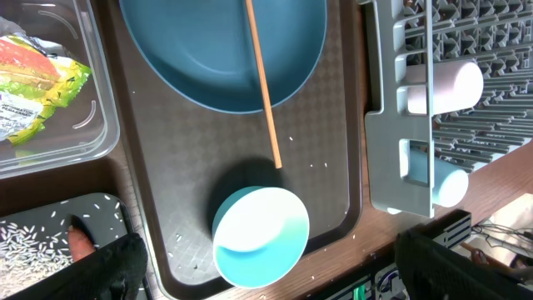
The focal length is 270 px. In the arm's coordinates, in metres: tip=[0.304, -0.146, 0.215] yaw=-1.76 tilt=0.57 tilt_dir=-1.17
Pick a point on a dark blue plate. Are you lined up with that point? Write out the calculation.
Dark blue plate: at (191, 36)
Going straight down, the gripper lands at: (169, 153)
Error right in the picture ≈ 0.025 m
Error up in the picture ≈ 0.122 m
Picture right, in the arm's axes = (cos(yaw), sin(yaw)) = (cos(-1.76), sin(-1.76)) = (-0.188, -0.982)
Picture up, in the arm's axes = (-sin(yaw), cos(yaw)) = (0.982, -0.188)
Move = error right × picture right + error up × picture up = 0.025 × (-0.188, -0.982) + 0.122 × (0.982, -0.188) = (0.115, -0.047) m
New position = tip + move = (0.304, -0.146) + (0.115, -0.047) = (0.419, -0.193) m
Distance to move = √(0.115² + (-0.047)²) = 0.124 m
Lined up (within 0.02 m)? 0.124 ≥ 0.02, so no
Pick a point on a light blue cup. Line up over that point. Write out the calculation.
Light blue cup: at (261, 217)
Going straight down, the gripper lands at: (169, 153)
Error right in the picture ≈ 0.108 m
Error up in the picture ≈ -0.089 m
Picture right, in the arm's axes = (cos(yaw), sin(yaw)) = (cos(-1.76), sin(-1.76)) = (-0.188, -0.982)
Picture up, in the arm's axes = (-sin(yaw), cos(yaw)) = (0.982, -0.188)
Move = error right × picture right + error up × picture up = 0.108 × (-0.188, -0.982) + (-0.089) × (0.982, -0.188) = (-0.108, -0.089) m
New position = tip + move = (0.304, -0.146) + (-0.108, -0.089) = (0.196, -0.235) m
Distance to move = √((-0.108)² + (-0.089)²) = 0.140 m
Already lined up (within 0.02 m)? 0.140 ≥ 0.02, so no
